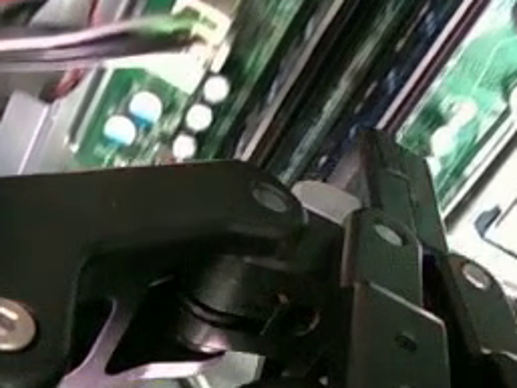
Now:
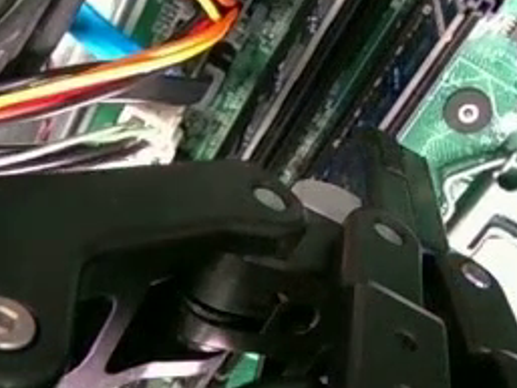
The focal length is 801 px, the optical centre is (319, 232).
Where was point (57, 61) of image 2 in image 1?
out of view
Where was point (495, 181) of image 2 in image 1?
out of view
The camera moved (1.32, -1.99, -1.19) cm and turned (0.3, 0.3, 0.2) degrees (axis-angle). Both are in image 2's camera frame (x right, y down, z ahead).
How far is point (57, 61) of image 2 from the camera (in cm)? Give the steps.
Match in image 1: out of view, so can't triangulate
Depth ≈ 15.5 cm
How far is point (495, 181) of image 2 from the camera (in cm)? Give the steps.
Match in image 1: out of view, so can't triangulate
Depth ≈ 20.2 cm
